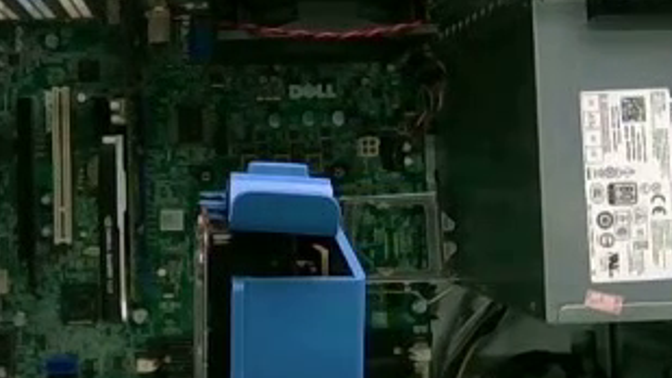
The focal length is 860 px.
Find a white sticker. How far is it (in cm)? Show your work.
Position in the image: (631, 129)
Opposite edges: (631, 89), (642, 278)
Apparent size = sqrt((642 - 631)^2 + (278 - 89)^2) = 189 px
Physical size: about 7.6 cm
Depth = focal length * physical size / apparent size = 860 * 7.6 / 189 = 34.6 cm
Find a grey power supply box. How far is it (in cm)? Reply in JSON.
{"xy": [588, 161], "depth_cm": 34.7}
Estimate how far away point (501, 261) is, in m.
0.393
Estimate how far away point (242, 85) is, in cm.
48.4
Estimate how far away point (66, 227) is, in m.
0.467
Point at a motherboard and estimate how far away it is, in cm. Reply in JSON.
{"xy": [122, 122], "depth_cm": 42.3}
